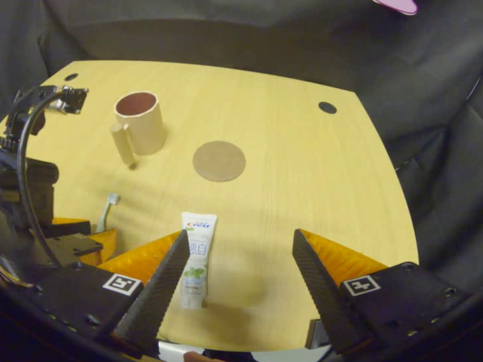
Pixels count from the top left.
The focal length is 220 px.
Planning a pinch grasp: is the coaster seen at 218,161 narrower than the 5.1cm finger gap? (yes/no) no
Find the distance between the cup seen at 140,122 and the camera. Looks like 30.4cm.
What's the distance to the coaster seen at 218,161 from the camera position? Maybe 37.8cm.
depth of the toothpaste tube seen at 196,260 24.2cm from the camera.
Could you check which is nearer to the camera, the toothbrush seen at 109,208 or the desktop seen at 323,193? That would be the toothbrush.
